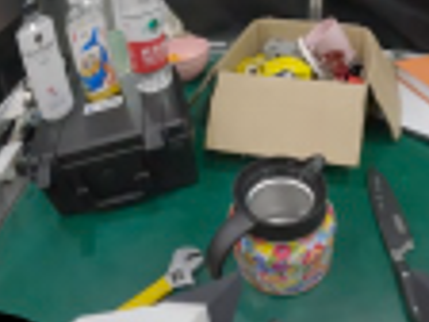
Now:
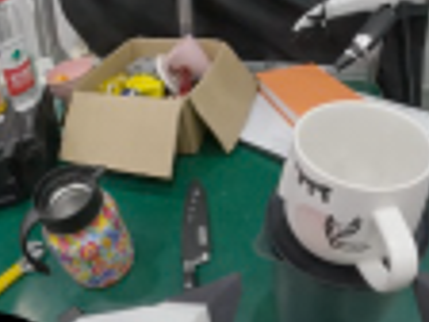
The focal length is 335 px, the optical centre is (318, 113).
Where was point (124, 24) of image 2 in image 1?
[234, 5]
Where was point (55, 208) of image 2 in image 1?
[254, 209]
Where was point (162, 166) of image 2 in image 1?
[349, 154]
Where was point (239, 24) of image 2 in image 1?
[369, 11]
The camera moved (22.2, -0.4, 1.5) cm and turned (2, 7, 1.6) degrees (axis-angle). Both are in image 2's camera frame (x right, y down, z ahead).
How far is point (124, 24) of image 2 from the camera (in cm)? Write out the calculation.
Same point in image 1: (234, 5)
Lens distortion: too large to triangulate
Depth ≈ 84.7 cm
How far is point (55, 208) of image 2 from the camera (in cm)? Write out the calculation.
Same point in image 1: (254, 209)
Lens distortion: too large to triangulate
Depth ≈ 30.0 cm
